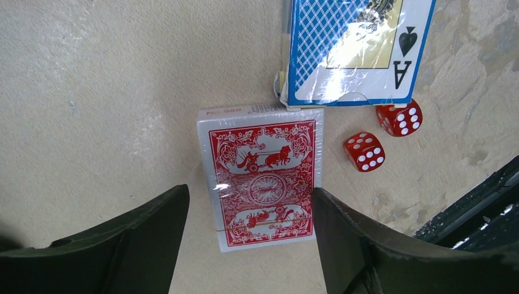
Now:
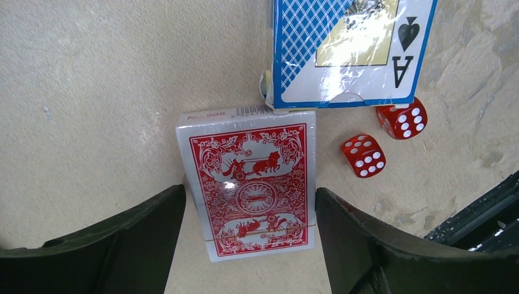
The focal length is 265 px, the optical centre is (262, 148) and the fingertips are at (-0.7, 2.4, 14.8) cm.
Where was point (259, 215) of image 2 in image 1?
[269, 206]
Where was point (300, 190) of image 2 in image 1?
[307, 183]
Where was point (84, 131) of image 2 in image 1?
[106, 124]
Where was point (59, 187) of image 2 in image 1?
[77, 179]
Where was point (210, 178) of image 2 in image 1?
[226, 170]
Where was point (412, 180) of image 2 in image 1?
[407, 176]
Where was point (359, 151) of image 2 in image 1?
[361, 147]
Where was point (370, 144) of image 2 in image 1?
[371, 141]
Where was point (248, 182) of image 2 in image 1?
[260, 174]
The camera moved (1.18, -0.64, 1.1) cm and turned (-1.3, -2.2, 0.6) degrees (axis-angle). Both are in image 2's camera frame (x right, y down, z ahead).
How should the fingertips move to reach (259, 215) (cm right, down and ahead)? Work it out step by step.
In image 1: (269, 206)
Lens distortion: small
Without the rotation = (269, 206) rotated by (1.3, 2.2, -0.6) degrees = (280, 200)
Disparity in x = 280 - 259 = 21 px
Pixels from centre = 280 - 262 = 18 px
Depth = (focal length · move right - pixels from centre · move ahead) / disparity = (265 · 1.18 - 18 · 1.1) / 21 = (312.7 - 19.8) / 21 = 292.9 / 21 = 13.9 cm
Right of the camera = (x - centre x) · depth / focal length = (259 - 262) · 13.9 / 265 = -0.2 cm
Down from the camera = (y - centre y) · depth / focal length = (215 - 148) · 13.9 / 265 = 3.5 cm
Offset = (right, down, depth) - fingertips = (-0.2, 3.5, 13.9) - (-0.7, 2.4, 14.8) = (0.5, 1.1, -0.9) cm
Between the fingers? yes
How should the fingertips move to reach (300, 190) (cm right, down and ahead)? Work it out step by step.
In image 1: (307, 183)
Lens distortion: small
Without the rotation = (307, 183) rotated by (1.3, 2.2, -0.6) degrees = (318, 177)
Disparity in x = 318 - 300 = 18 px
Pixels from centre = 318 - 262 = 56 px
Depth = (focal length · move right - pixels from centre · move ahead) / disparity = (265 · 1.18 - 56 · 1.1) / 18 = (312.7 - 61.6) / 18 = 251.1 / 18 = 13.9 cm
Right of the camera = (x - centre x) · depth / focal length = (300 - 262) · 13.9 / 265 = 2.0 cm
Down from the camera = (y - centre y) · depth / focal length = (190 - 148) · 13.9 / 265 = 2.2 cm
Offset = (right, down, depth) - fingertips = (2.0, 2.2, 13.9) - (-0.7, 2.4, 14.8) = (2.7, -0.2, -0.9) cm
Between the fingers? maybe
